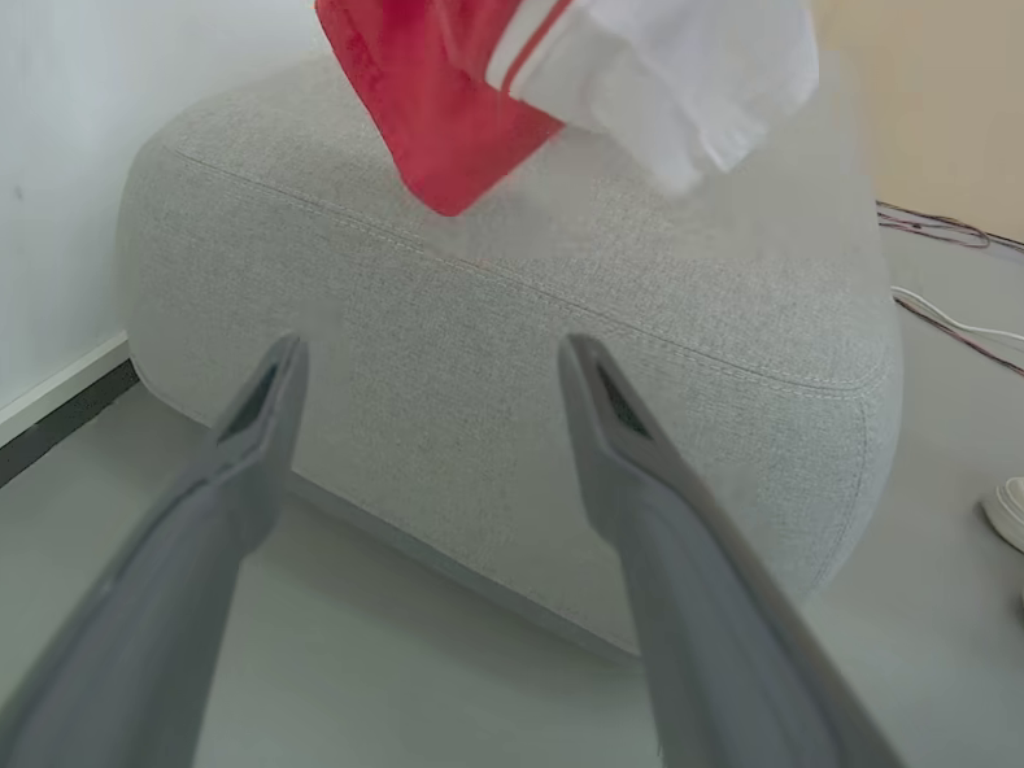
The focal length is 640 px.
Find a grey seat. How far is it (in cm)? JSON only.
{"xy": [720, 282], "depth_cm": 34.9}
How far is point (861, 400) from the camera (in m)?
0.326
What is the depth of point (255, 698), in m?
0.434
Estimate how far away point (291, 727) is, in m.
0.422
